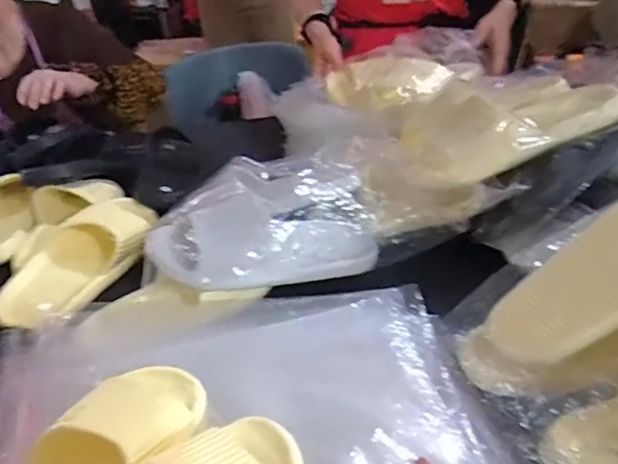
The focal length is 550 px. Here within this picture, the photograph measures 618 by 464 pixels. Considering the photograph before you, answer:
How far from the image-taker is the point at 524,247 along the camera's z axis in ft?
2.01

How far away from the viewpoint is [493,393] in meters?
0.51

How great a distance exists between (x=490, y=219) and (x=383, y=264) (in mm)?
133

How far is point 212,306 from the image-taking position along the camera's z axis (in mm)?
579

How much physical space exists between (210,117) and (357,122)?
38.55 inches

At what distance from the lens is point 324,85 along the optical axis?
0.99 meters

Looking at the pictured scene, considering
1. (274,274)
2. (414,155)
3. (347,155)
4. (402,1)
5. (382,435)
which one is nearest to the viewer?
(382,435)

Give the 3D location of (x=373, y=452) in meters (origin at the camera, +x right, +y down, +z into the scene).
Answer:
(0.053, 0.184, 0.459)

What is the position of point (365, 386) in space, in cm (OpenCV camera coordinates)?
(5.2, 14.3, 50.6)

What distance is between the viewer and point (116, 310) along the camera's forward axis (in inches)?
22.19

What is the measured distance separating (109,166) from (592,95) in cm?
66.4

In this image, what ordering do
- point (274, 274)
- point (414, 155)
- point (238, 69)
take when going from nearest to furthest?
point (274, 274)
point (414, 155)
point (238, 69)

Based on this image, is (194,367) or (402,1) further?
(402,1)

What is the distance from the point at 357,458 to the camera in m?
0.45

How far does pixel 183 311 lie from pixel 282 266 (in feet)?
0.38

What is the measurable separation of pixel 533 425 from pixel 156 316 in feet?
1.21

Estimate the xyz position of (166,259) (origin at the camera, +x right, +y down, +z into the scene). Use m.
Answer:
(-0.152, 0.030, 0.571)

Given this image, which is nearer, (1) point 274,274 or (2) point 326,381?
(2) point 326,381

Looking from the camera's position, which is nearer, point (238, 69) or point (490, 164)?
point (490, 164)

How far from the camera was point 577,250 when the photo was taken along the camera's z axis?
609 mm

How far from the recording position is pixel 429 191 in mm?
641

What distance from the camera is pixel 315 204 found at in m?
0.62

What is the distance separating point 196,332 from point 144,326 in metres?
0.06
